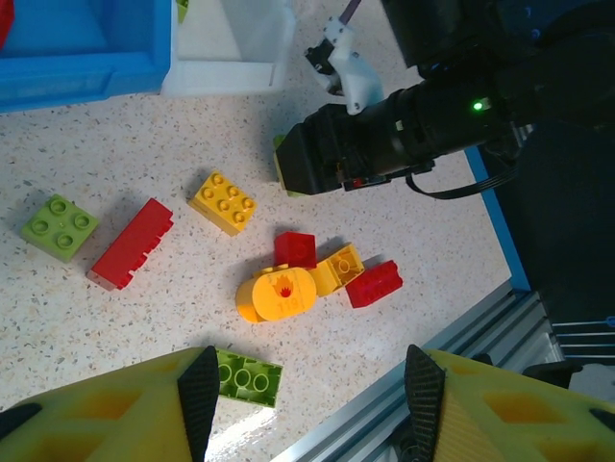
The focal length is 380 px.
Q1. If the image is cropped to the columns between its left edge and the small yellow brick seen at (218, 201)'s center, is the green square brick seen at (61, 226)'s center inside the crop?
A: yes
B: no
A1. A: yes

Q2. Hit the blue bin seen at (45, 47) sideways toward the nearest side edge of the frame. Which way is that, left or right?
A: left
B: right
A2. A: left

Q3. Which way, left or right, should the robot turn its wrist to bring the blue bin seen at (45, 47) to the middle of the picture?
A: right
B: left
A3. B: left

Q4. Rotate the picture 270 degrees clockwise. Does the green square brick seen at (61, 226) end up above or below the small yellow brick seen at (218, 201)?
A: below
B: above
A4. A: below

